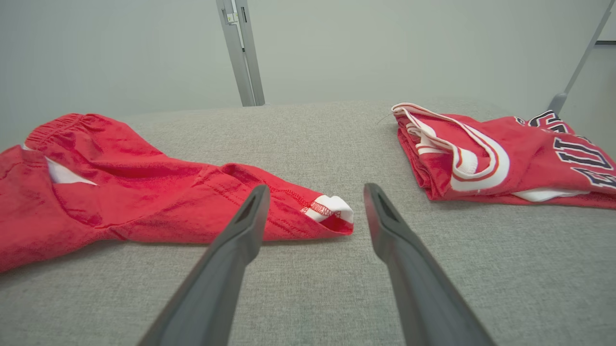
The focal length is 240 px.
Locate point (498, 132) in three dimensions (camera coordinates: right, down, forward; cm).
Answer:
(20.1, -4.3, 24.2)

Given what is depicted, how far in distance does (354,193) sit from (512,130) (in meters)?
0.185

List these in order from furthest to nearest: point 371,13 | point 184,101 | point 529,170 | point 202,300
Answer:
point 184,101, point 371,13, point 529,170, point 202,300

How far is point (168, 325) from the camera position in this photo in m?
0.053

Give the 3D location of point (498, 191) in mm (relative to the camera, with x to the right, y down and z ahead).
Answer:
(157, 15, 190)

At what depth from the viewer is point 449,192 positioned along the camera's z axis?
0.616ft

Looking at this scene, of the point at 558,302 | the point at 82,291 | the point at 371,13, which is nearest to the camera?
the point at 558,302

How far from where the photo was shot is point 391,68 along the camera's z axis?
0.686m

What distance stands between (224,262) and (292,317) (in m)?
0.105

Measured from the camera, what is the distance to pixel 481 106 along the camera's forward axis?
38.6 cm

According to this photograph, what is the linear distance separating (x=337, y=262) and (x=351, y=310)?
0.033 metres

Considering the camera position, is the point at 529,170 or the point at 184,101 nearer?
the point at 529,170

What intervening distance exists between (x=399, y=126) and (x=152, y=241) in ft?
0.971

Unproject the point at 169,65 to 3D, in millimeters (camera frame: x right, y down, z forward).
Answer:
(-401, -317, 681)

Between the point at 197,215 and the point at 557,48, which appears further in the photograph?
the point at 557,48

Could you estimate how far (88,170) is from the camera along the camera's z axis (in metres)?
0.213

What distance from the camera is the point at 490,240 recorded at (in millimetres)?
180

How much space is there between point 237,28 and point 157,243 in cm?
63.0

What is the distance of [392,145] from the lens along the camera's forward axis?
0.929 ft

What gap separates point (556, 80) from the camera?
2.234ft

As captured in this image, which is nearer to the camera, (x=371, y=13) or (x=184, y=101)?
(x=371, y=13)

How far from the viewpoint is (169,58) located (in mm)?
669

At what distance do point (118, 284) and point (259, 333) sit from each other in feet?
0.375
